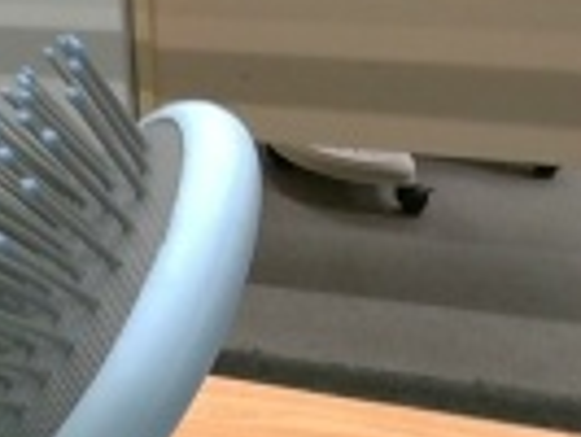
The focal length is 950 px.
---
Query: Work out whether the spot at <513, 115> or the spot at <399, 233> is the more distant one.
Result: the spot at <399, 233>
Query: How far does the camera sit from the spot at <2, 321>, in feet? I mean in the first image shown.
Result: 0.4 ft
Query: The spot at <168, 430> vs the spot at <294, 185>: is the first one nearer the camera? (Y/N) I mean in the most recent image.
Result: Y
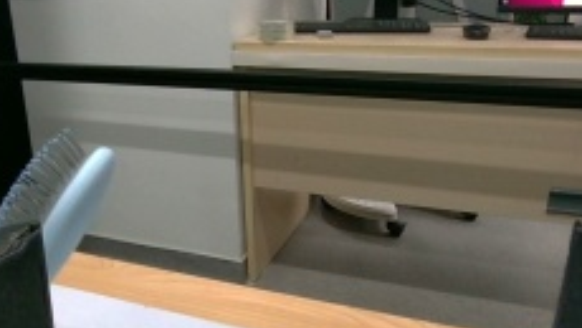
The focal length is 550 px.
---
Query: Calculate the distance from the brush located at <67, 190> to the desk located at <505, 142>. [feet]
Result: 4.1 ft
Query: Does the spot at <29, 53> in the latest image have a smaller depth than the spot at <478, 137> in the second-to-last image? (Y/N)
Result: N
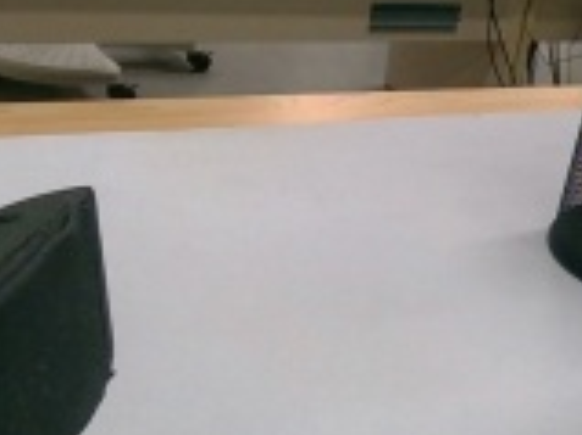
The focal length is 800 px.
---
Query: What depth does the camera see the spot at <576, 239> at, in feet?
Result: 1.1 ft
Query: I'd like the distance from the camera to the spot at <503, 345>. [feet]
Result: 1.0 ft
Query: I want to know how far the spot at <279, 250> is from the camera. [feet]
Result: 1.1 ft
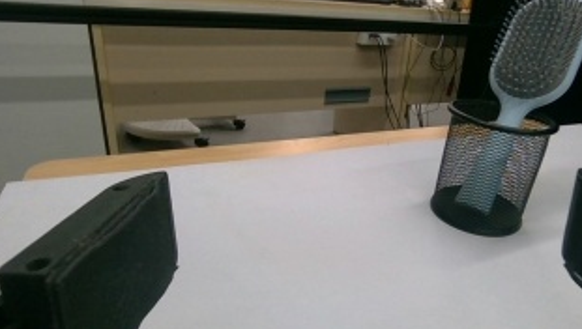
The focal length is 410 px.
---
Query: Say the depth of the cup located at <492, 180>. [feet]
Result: 1.0 ft
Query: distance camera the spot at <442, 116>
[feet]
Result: 6.0 ft
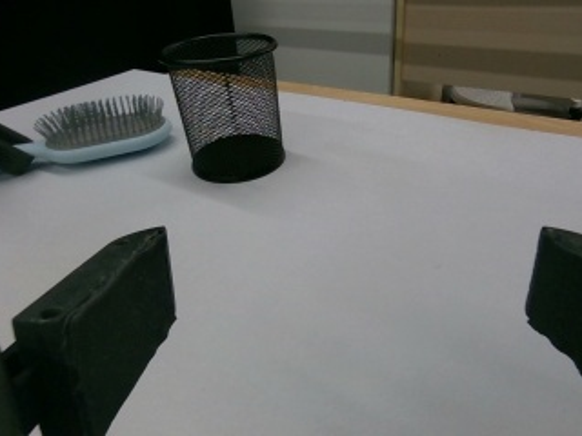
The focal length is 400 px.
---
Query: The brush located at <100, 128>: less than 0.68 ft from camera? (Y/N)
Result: N
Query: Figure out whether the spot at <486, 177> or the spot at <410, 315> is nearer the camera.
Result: the spot at <410, 315>
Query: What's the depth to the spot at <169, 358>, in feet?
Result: 0.6 ft
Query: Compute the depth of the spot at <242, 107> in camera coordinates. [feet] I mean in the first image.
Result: 4.6 ft
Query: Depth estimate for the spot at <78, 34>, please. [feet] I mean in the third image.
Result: 4.8 ft
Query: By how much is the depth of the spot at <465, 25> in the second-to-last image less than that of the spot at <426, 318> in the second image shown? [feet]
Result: 0.7 ft
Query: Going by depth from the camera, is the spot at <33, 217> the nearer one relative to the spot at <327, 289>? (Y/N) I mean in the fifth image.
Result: N
